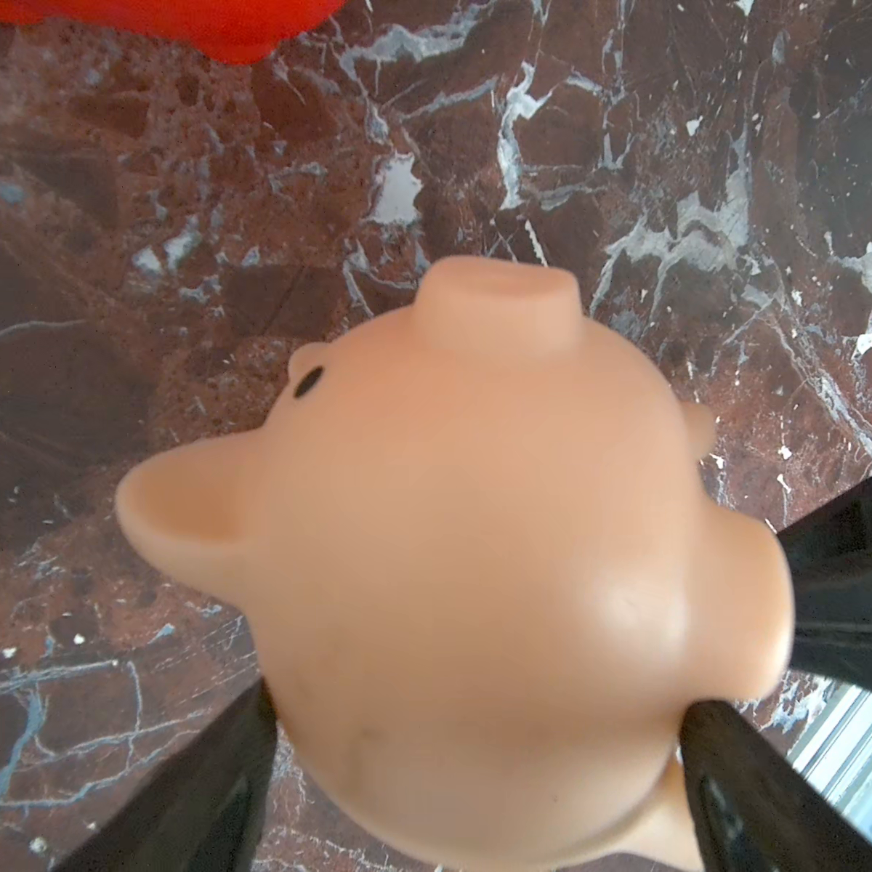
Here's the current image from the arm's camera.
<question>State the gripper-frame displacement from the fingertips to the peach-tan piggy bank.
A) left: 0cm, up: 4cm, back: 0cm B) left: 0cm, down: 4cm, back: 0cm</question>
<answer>A) left: 0cm, up: 4cm, back: 0cm</answer>
